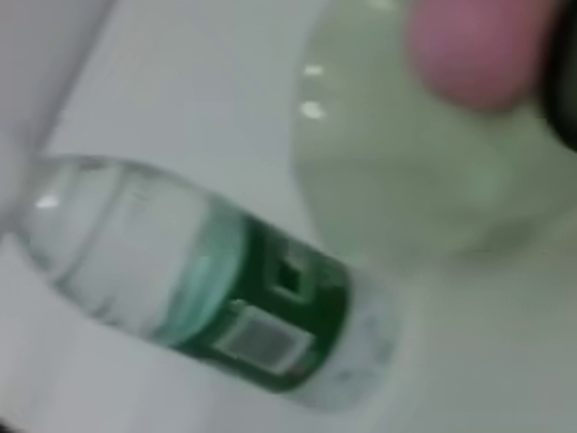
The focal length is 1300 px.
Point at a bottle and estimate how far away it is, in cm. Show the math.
Position in the image: (153, 255)
Endpoints: (134, 334), (199, 191)
Span in the image = sqrt((199 - 134)^2 + (334 - 191)^2) = 157 px
Physical span: about 5.7 cm
Depth = focal length * physical span / span in the image = 1300 * 5.7 / 157 = 47.2 cm
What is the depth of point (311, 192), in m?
0.511
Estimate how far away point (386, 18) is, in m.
0.563
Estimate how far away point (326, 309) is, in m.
0.492
